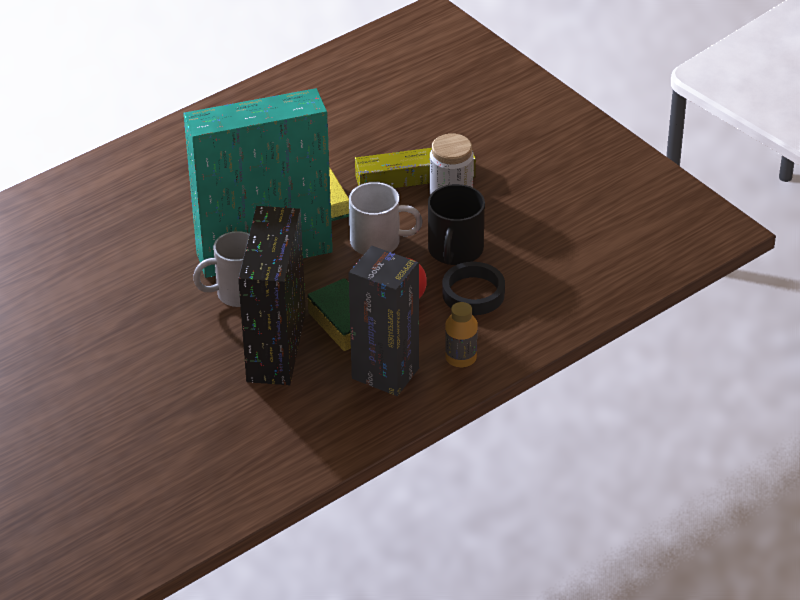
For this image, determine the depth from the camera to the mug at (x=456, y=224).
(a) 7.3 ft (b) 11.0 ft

b

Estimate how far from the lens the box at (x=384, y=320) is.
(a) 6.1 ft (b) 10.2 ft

b

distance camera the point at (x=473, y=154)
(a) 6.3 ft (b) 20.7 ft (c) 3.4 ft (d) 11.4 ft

d

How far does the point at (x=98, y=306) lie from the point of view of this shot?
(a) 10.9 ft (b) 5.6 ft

a

